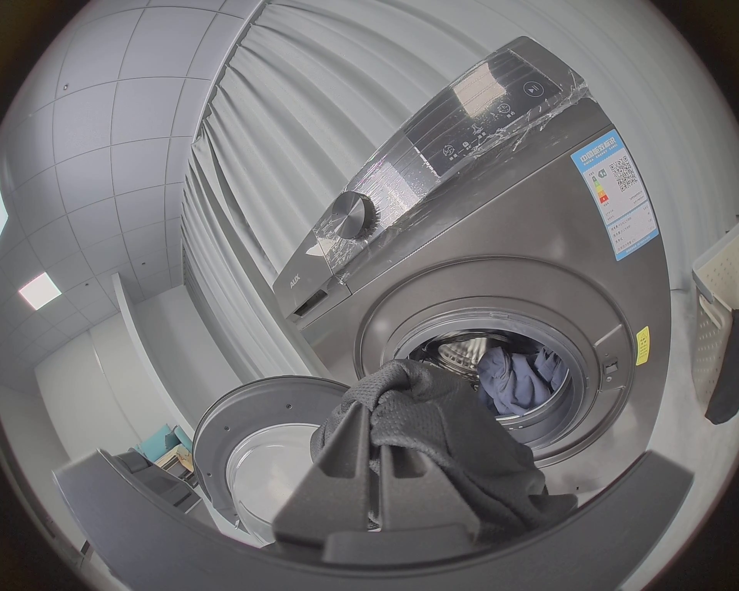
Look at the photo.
From the camera's point of view, how much farther is the spot at (229,370) than the spot at (223,406)? Round it. Roughly 292 centimeters farther from the camera.
I need to know if the spot at (368,285) is closer than 50 centimeters to the camera. yes
how much further is the spot at (432,325) than the spot at (402,191) from the cam
Round it. Something like 6 centimeters.
Estimate the camera's range to the spot at (454,362). Round it. Approximately 60 centimeters.
Is the spot at (346,211) nearer than 51 centimeters to the camera or not? yes
